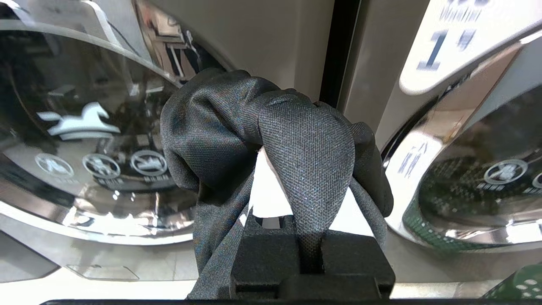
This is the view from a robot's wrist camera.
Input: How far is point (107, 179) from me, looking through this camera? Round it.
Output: Estimated at 19 inches.
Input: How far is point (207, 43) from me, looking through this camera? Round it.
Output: Estimated at 12 inches.
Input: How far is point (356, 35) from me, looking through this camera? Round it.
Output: Estimated at 12 inches.
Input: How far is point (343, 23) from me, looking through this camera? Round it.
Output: Estimated at 12 inches.
